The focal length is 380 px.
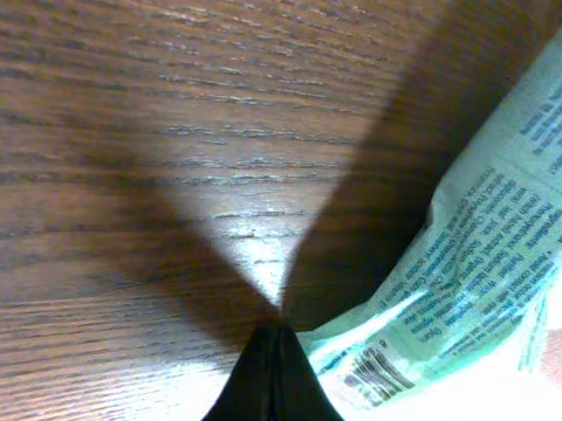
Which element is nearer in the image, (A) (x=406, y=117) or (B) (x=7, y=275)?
(B) (x=7, y=275)

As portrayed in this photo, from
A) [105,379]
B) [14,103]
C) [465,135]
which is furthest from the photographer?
[465,135]

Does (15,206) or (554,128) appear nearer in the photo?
(15,206)

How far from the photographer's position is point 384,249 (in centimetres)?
10.7

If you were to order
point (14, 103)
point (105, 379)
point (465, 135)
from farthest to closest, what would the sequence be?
point (465, 135), point (105, 379), point (14, 103)

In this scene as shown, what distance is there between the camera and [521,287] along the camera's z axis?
0.080 metres

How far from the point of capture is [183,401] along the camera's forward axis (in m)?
0.095

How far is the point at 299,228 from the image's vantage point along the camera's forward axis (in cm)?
8.8

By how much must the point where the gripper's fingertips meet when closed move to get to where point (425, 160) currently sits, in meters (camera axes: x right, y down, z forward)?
(0.040, -0.047, 0.003)

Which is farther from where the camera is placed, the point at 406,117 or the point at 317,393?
the point at 406,117

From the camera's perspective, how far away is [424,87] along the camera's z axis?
3.43 inches

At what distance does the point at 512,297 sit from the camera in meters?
0.081

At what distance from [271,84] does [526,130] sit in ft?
0.186

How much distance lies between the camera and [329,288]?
0.102m

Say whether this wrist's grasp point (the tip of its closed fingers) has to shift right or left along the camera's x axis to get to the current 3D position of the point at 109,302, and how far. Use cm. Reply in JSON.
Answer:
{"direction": "left", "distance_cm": 3.0}

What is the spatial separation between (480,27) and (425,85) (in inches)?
0.73

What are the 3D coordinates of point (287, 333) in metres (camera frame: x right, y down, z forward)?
(0.001, 0.028, 0.087)

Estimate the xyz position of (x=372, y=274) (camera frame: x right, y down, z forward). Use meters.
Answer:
(0.026, 0.018, 0.109)

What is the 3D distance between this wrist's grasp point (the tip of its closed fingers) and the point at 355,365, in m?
0.023

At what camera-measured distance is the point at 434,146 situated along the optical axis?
0.321 ft

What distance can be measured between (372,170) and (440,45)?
0.031 meters

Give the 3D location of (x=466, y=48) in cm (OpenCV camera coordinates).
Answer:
(4.3, -3.8, 8.8)

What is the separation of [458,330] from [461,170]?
3.6 centimetres

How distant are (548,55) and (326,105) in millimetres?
52

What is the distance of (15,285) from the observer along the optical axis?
0.204 feet

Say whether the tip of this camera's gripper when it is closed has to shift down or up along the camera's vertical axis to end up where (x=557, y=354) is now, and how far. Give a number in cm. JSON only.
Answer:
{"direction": "down", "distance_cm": 6.2}

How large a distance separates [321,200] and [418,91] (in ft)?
0.109
